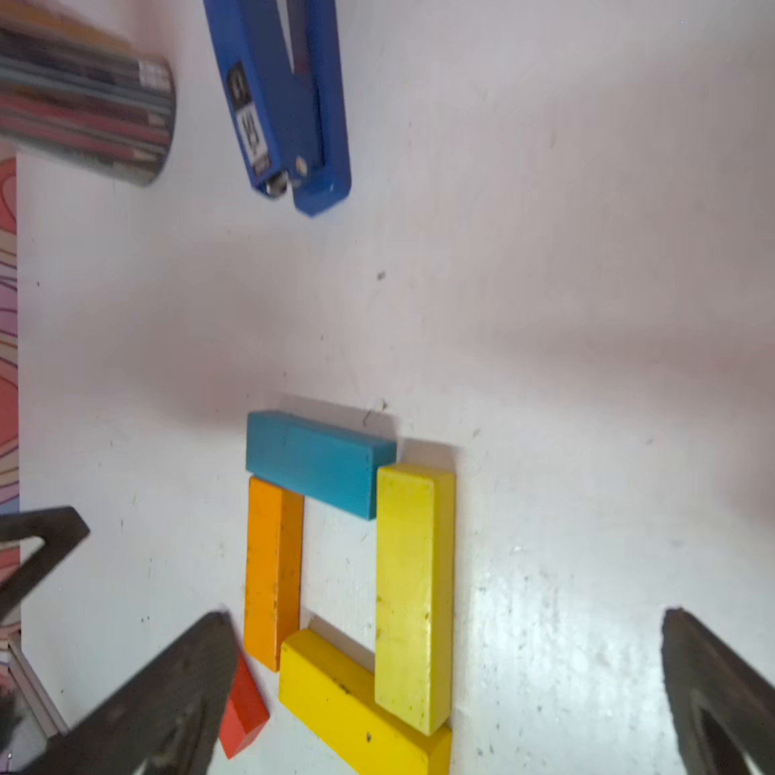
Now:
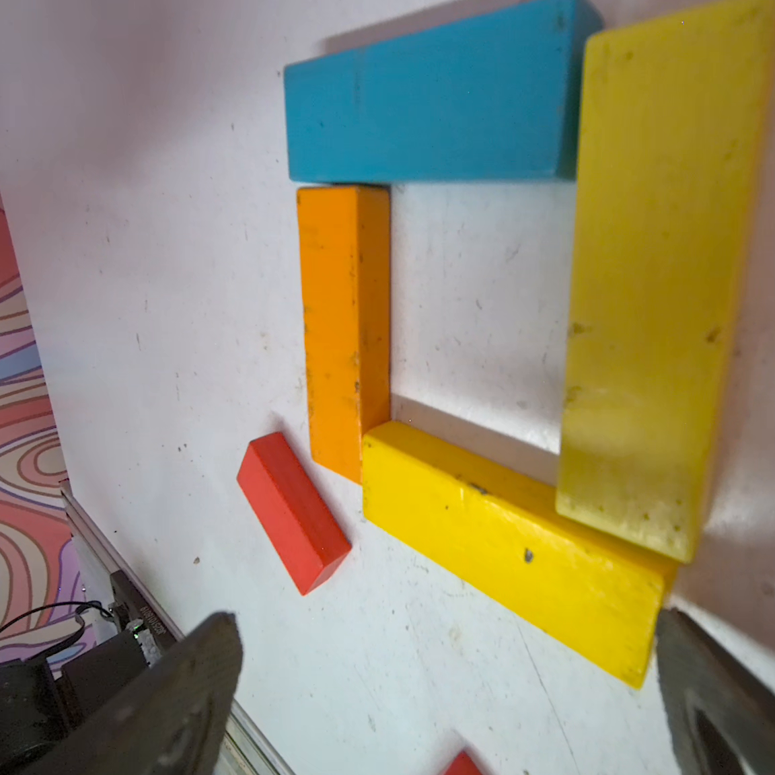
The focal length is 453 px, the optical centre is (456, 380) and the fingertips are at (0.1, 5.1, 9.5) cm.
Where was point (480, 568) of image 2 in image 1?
[343, 743]
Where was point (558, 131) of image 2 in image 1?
[369, 502]
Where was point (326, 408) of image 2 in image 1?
[256, 615]
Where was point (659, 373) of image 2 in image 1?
[411, 630]
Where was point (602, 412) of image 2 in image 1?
[392, 646]
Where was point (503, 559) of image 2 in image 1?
[355, 738]
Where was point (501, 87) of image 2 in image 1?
[346, 473]
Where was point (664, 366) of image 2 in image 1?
[413, 626]
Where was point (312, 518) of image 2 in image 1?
[241, 693]
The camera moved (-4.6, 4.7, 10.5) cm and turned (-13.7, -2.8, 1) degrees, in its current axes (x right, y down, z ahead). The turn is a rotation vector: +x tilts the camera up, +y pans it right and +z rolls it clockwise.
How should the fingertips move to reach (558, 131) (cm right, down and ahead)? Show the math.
Match in image 1: (369, 502)
Lens distortion: small, but non-square pixels can throw off triangulation
Depth by eye ≈ 9.0 cm
Right of the camera ≈ 2.0 cm
Down from the camera ≈ -4.6 cm
Offset = (right, down, depth) − fingertips = (2.0, -4.6, 9.0) − (0.1, 5.1, 9.5) = (1.9, -9.7, -0.5) cm
Between the fingers? no
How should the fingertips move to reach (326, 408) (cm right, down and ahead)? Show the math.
Match in image 1: (256, 615)
Lens distortion: small, but non-square pixels can throw off triangulation
Depth by eye ≈ 15.6 cm
Right of the camera = (x − centre x) × depth ÷ focal length = (326 − 456) × 15.6 ÷ 453 = -4.5 cm
Down from the camera = (y − centre y) × depth ÷ focal length = (408 − 380) × 15.6 ÷ 453 = 1.0 cm
Offset = (right, down, depth) − fingertips = (-4.5, 1.0, 15.6) − (0.1, 5.1, 9.5) = (-4.6, -4.1, 6.1) cm
Between the fingers? no
